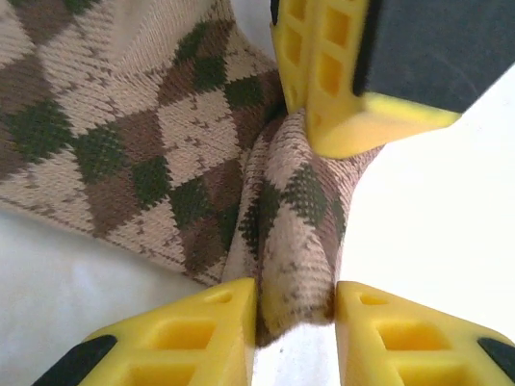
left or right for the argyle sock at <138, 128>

left

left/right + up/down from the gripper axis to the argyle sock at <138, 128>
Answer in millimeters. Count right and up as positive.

[-45, 34]

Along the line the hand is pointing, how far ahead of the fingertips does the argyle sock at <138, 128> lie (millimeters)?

30

